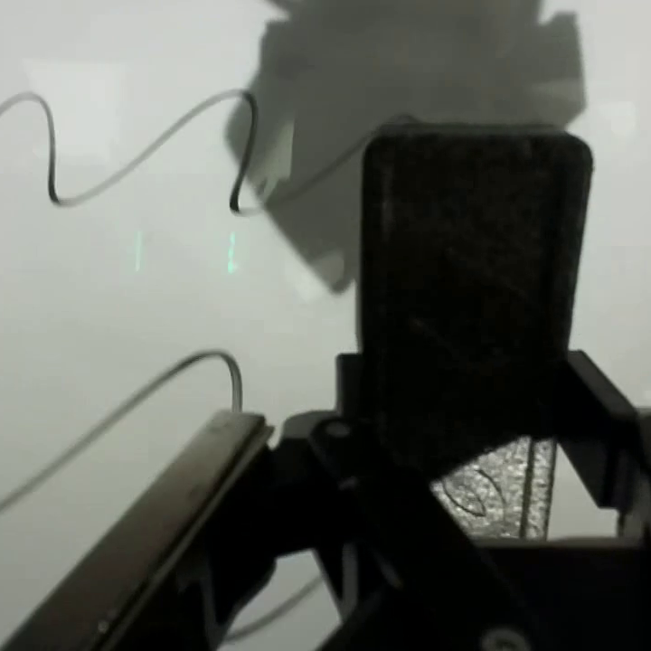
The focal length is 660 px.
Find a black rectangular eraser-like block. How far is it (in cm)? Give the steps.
Location: (473, 188)
Edges: (470, 459), (478, 126)
Apparent size = √((478 − 470)² + (459 − 126)²) = 333 px
True size ≈ 7.6 cm
Distance from the camera = focal length × true size ÷ apparent size = 660 × 7.6 ÷ 333 = 15.1 cm
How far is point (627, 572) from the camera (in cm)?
9.0
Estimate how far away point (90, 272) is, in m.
0.315
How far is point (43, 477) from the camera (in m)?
0.309
